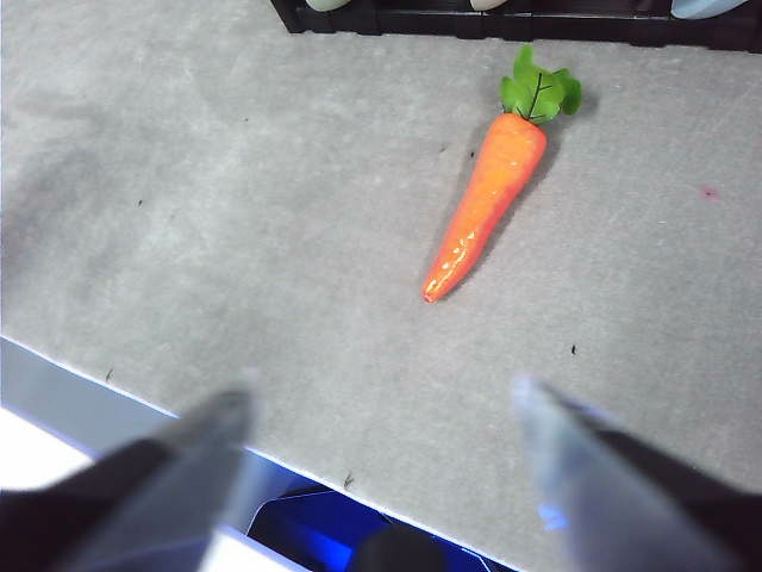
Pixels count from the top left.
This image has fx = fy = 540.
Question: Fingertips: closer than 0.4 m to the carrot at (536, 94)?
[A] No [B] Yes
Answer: B

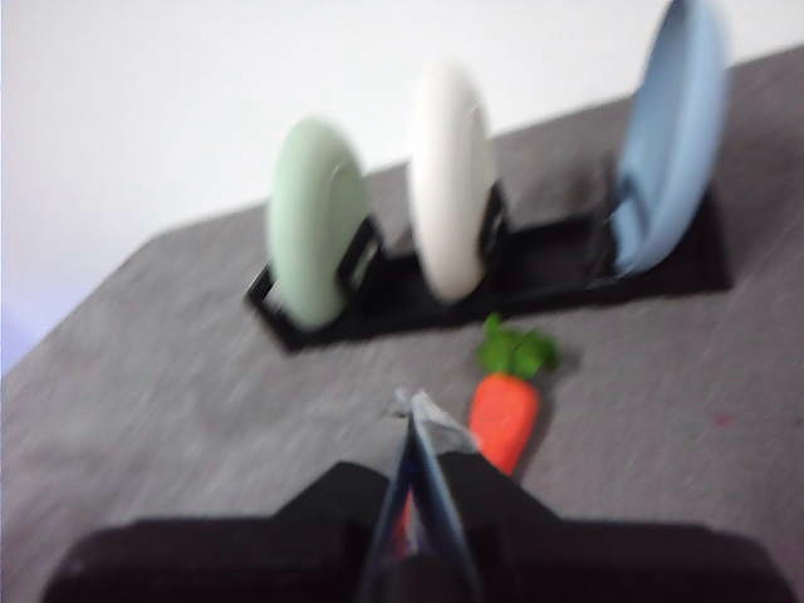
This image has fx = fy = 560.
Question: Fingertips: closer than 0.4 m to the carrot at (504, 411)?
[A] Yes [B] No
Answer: A

